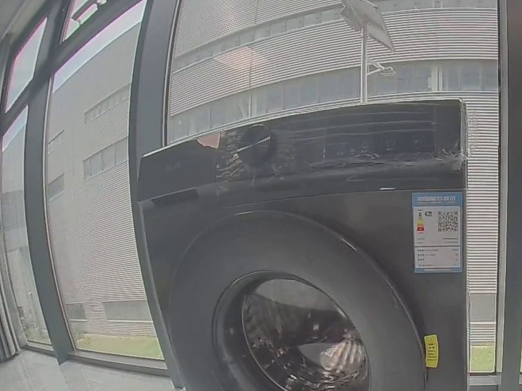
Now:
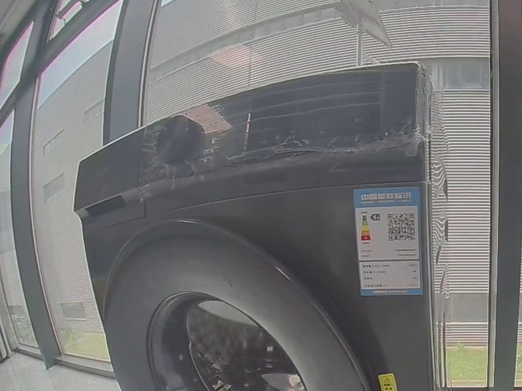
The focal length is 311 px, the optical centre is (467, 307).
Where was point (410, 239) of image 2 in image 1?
[454, 230]
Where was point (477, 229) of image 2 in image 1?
[486, 229]
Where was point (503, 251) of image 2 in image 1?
[511, 249]
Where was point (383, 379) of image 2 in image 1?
[428, 339]
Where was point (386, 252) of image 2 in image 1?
[435, 240]
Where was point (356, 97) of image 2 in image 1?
[414, 123]
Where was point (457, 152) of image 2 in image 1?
[469, 158]
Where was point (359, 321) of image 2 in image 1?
[412, 293]
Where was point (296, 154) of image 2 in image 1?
[368, 164]
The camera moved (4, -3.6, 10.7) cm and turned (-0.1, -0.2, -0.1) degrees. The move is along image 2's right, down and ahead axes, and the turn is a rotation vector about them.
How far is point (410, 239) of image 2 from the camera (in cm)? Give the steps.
In image 1: (454, 230)
Lens distortion: small
Without the rotation = (454, 230) rotated by (0.1, 0.2, 0.1) degrees = (455, 229)
Parallax in x = 455 − 410 = 45 px
Pixels from centre = 455 − 467 = -12 px
Depth = (focal length × move right − pixels from centre × move ahead) / parallax = (311 × 4 − (-12) × 10.7) / 45 = (1244 − (-128.4)) / 45 = 1372.4 / 45 = 30.5 cm
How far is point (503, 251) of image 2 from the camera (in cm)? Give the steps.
In image 1: (511, 249)
Lens distortion: small
Without the rotation = (511, 249) rotated by (0.1, 0.2, 0.1) degrees = (512, 248)
Parallax in x = 512 − 503 = 9 px, too small to triangulate
Depth ≈ 80.4 cm
